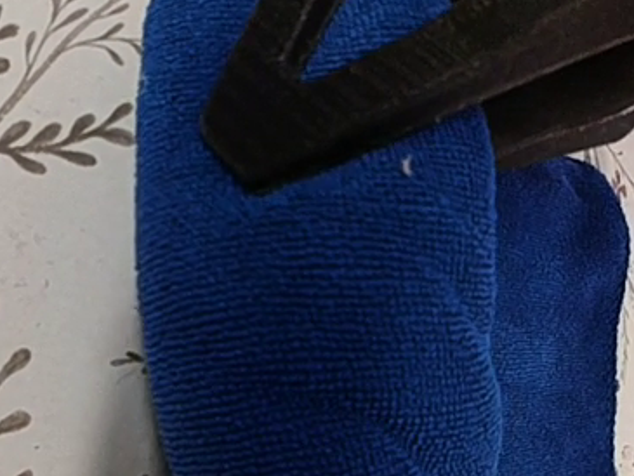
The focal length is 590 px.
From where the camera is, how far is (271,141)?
7.7 cm

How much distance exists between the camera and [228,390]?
7.5 cm

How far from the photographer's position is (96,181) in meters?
0.100

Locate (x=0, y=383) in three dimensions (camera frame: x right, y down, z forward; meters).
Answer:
(-0.052, 0.024, 0.085)

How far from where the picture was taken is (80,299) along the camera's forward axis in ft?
0.314

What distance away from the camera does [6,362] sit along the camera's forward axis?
86mm

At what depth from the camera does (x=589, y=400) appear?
6.69 inches

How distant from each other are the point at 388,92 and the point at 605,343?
14.6 cm

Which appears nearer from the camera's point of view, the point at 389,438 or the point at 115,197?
the point at 389,438

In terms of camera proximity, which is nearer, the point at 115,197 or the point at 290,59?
the point at 290,59

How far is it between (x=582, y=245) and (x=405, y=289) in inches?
4.80

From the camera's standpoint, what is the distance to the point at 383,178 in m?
0.079

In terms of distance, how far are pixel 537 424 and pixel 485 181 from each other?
0.099 meters

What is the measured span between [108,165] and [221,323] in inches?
1.70

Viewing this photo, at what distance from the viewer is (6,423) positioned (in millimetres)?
85

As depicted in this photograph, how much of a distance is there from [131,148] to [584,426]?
15.3cm

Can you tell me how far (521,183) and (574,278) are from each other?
0.122 feet

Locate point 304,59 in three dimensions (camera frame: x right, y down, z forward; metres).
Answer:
(-0.002, -0.026, 0.082)

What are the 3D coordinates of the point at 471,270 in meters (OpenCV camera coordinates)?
(0.022, 0.004, 0.082)

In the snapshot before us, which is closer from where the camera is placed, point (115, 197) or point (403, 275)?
point (403, 275)

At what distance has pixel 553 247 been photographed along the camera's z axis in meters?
0.167
